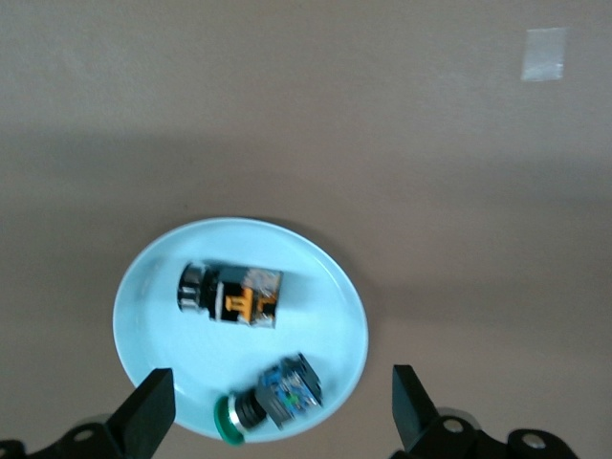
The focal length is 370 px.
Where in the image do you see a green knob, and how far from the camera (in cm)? <277, 398>, 27.1 centimeters
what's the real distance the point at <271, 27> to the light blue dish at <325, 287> 17.7 centimeters
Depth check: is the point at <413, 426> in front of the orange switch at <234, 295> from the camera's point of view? Yes
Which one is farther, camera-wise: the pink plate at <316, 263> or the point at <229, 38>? No pink plate in view
